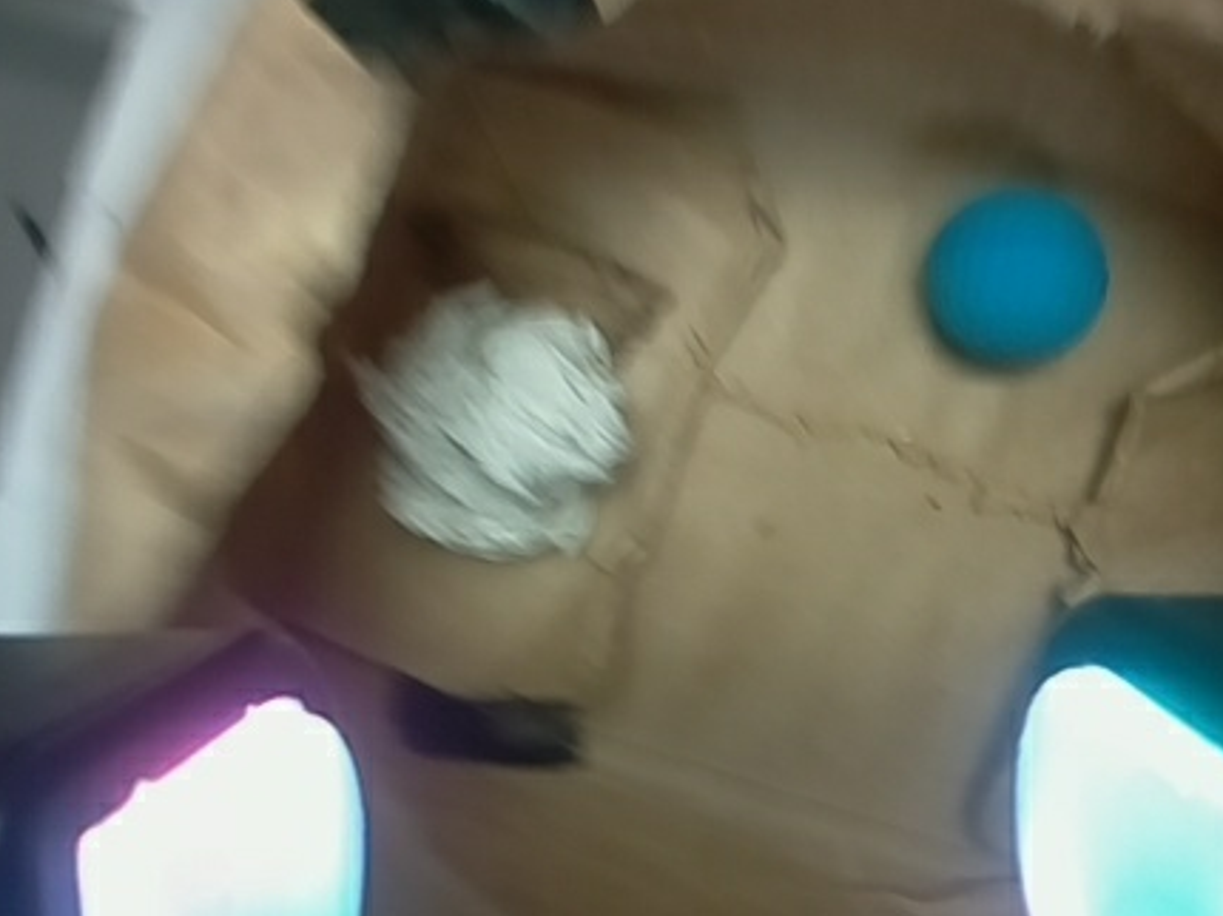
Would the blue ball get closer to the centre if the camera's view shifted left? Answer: No
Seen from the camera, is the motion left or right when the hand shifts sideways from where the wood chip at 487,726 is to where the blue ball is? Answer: Right
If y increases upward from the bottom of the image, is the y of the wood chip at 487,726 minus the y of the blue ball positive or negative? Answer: Negative
